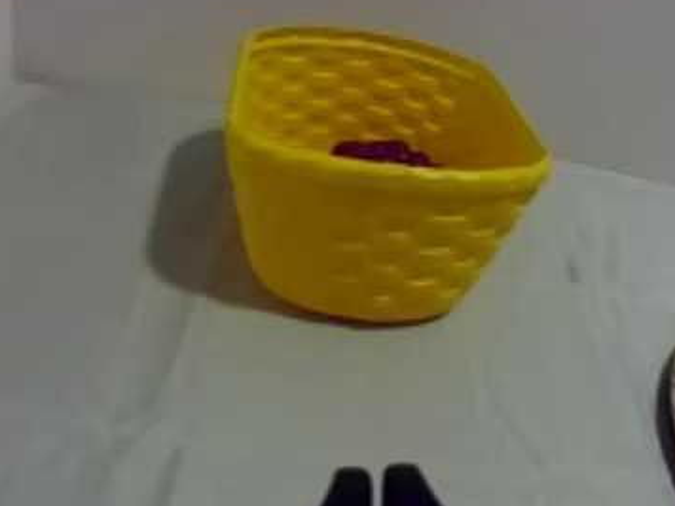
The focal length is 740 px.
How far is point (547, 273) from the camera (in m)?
0.53
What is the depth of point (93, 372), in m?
0.38
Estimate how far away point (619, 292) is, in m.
0.53
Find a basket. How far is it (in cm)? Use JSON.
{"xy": [374, 235], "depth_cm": 39.4}
